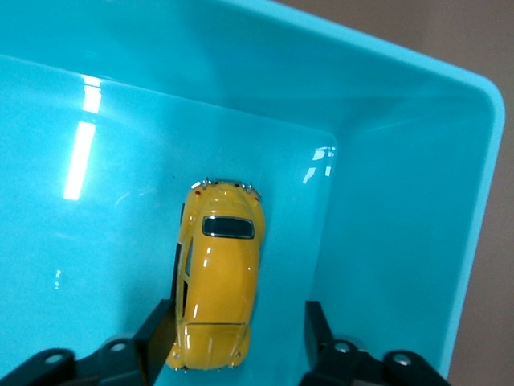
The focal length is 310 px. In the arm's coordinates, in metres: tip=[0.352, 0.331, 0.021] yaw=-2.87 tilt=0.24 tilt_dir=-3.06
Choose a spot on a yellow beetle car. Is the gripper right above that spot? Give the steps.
Yellow beetle car: at (219, 277)
Spot straight below the gripper: (239, 314)
Offset right in the picture ≈ -0.011 m
Offset up in the picture ≈ 0.025 m
Picture right, in the arm's axes = (cos(yaw), sin(yaw)) = (cos(-2.87), sin(-2.87)) = (-0.963, -0.268)
Picture up, in the arm's axes = (-sin(yaw), cos(yaw)) = (0.268, -0.963)
Move = offset right · picture right + offset up · picture up = -0.011 · (-0.963, -0.268) + 0.025 · (0.268, -0.963) = (0.017, -0.021) m
Target = tip + move = (0.352, 0.331) + (0.017, -0.021) = (0.369, 0.310) m
Length of the move = √(0.017² + (-0.021)²) = 0.027 m
Lined up (within 0.02 m)? 0.027 ≥ 0.02, so no
